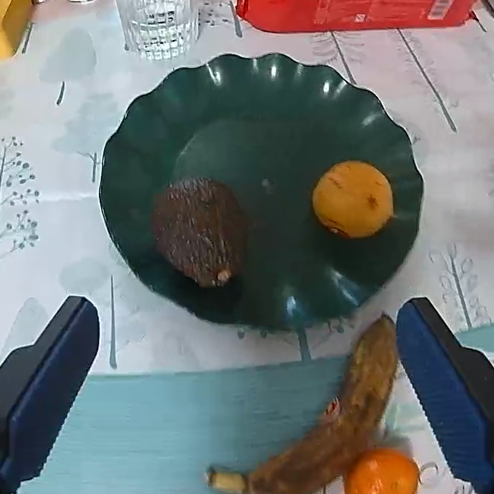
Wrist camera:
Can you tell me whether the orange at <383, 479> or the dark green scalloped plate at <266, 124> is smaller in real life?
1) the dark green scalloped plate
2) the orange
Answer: 2
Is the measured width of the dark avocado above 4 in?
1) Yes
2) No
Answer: 2
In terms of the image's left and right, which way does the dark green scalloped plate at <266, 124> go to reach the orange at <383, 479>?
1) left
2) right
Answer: 2
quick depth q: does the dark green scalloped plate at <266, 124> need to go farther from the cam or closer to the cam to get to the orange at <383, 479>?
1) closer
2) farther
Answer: 1
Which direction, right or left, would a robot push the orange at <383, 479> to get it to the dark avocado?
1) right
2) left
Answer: 2
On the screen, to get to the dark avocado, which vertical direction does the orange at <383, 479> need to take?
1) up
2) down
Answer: 1
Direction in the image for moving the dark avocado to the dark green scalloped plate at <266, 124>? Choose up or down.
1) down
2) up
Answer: 2
